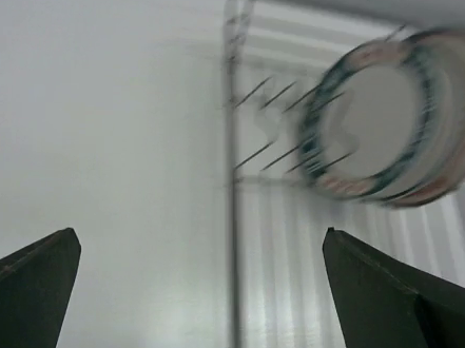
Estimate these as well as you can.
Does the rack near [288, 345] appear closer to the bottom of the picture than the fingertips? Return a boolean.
true

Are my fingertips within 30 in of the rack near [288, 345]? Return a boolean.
true

